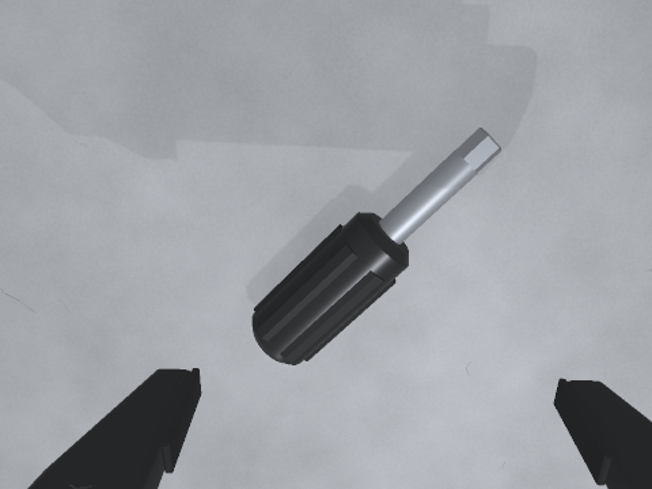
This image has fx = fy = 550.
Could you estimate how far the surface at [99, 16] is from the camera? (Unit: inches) 6.7 inches
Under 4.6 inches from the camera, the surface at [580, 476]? no
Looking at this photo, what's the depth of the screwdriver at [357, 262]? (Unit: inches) 6.6 inches
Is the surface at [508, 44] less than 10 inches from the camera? yes
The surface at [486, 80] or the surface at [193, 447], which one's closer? the surface at [486, 80]
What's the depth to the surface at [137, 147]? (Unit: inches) 7.2 inches
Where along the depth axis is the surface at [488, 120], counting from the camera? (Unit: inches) 6.8 inches
